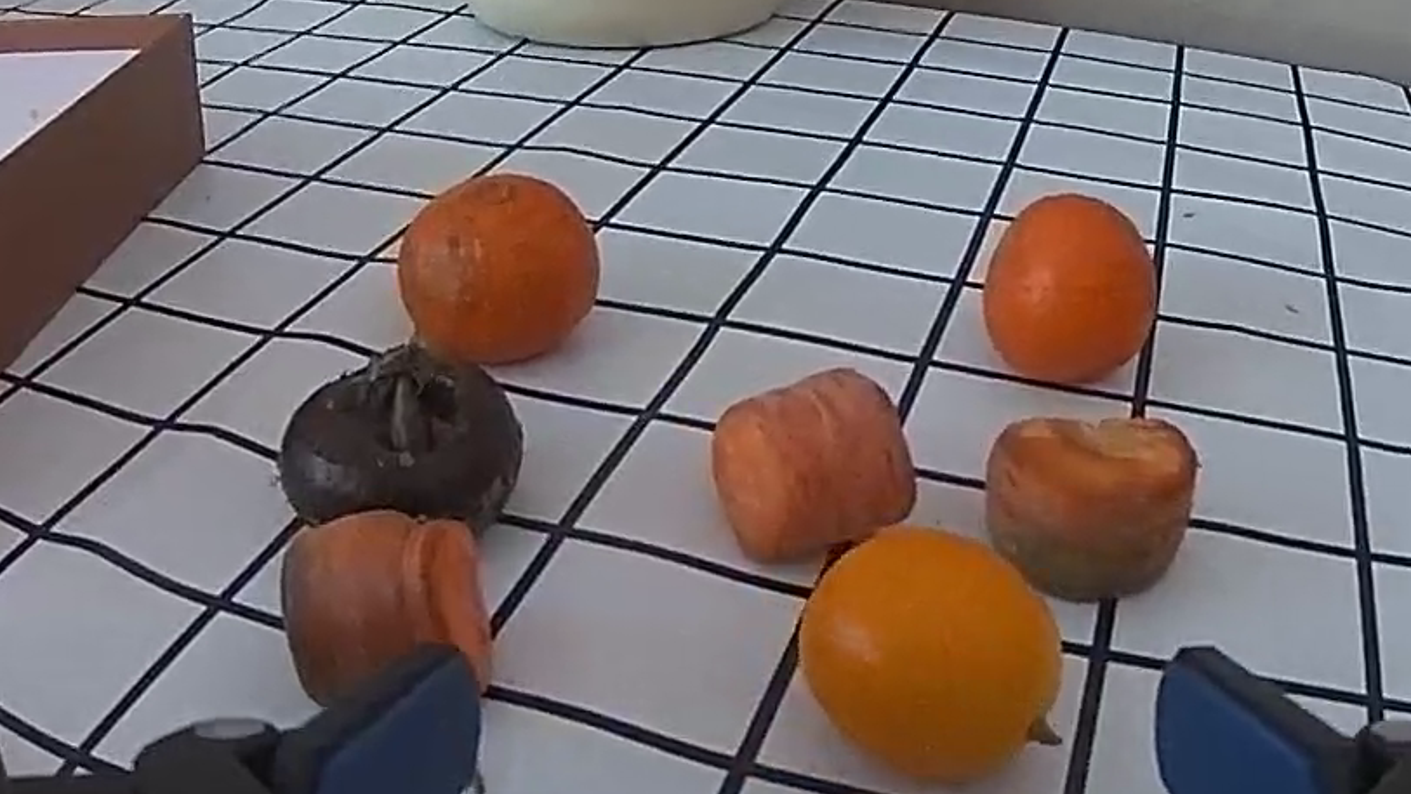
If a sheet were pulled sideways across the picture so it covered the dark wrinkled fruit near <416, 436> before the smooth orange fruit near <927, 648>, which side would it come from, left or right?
left
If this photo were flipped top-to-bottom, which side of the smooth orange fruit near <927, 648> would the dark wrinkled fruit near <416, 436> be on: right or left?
left
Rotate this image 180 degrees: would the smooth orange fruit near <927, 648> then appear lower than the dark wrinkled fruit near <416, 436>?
no
